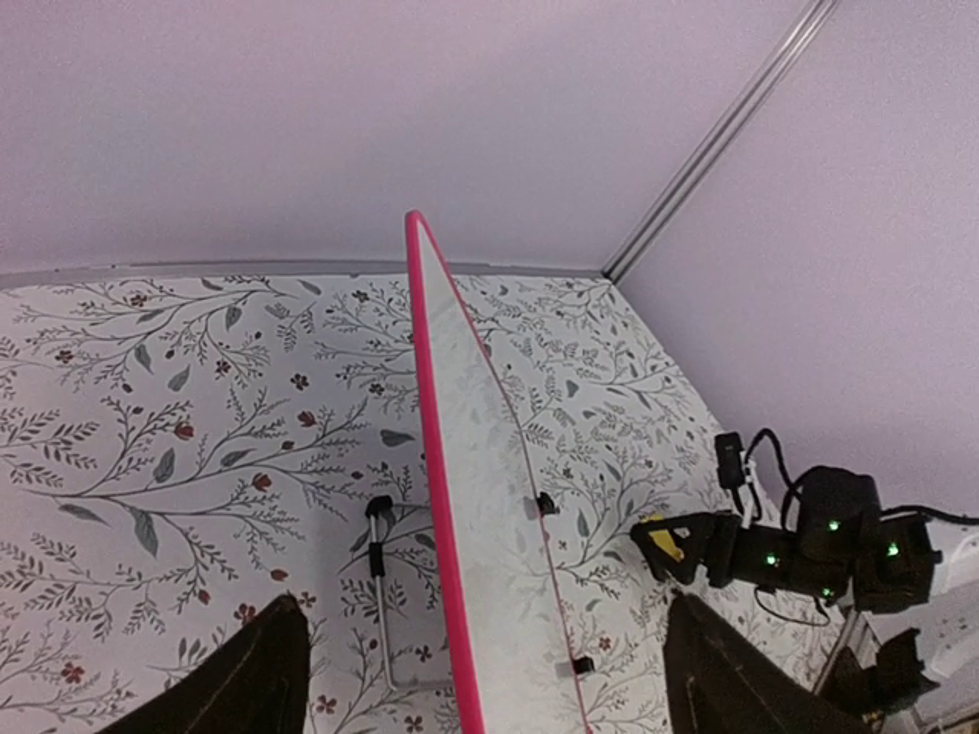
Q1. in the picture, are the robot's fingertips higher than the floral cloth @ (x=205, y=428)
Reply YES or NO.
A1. NO

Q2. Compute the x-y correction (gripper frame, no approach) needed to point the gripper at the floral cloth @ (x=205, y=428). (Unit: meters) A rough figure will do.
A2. Left by 0.22 m, down by 0.12 m

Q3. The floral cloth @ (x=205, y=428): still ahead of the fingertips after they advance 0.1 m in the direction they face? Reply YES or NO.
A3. YES

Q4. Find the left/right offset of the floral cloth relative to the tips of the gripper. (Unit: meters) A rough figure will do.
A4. Left by 0.22 m

